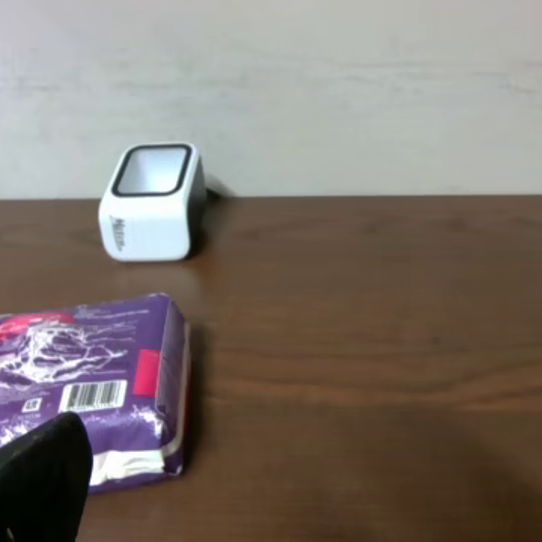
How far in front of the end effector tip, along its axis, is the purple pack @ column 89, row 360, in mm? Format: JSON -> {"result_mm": 160}
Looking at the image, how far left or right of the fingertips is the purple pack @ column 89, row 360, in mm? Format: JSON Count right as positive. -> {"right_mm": -136}
